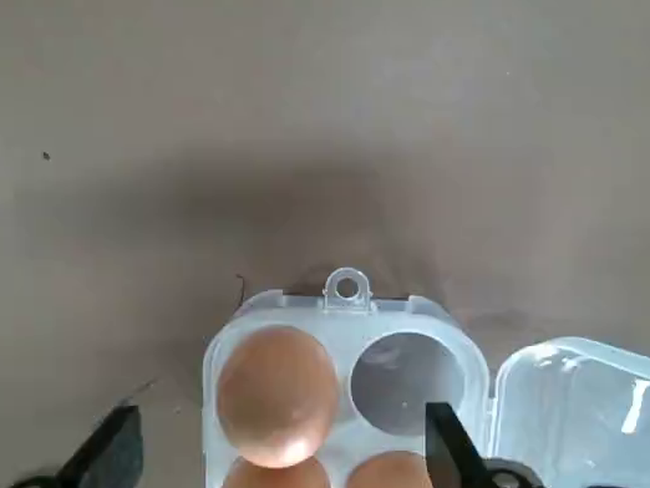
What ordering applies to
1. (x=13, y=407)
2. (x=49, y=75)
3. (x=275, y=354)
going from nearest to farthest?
1. (x=275, y=354)
2. (x=49, y=75)
3. (x=13, y=407)

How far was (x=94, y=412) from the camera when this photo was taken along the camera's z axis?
0.211 meters

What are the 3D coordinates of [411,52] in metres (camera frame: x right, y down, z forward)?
(0.032, -0.070, 0.176)

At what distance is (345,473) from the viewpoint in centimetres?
17.8

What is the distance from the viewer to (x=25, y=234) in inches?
7.67

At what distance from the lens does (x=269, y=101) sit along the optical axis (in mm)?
181

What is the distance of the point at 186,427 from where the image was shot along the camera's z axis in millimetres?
209

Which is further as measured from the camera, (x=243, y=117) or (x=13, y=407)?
(x=13, y=407)

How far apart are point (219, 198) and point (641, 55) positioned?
6.44 inches

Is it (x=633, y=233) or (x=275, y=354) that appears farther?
(x=633, y=233)

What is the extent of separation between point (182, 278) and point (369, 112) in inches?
3.91

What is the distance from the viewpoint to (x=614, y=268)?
189mm

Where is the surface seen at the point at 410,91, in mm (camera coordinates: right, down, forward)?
(32, -57, 179)

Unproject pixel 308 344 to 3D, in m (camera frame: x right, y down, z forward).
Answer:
(-0.006, 0.034, 0.165)

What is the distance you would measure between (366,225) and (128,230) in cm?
9.6

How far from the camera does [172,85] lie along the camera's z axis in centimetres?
18.1

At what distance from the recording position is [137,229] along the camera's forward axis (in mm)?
193

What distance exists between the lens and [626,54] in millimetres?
173

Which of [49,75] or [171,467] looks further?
[171,467]

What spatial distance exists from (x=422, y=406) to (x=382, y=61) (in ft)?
0.421

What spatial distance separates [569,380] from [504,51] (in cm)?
11.8

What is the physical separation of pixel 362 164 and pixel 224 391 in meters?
0.096

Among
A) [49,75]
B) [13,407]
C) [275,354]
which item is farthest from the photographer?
[13,407]
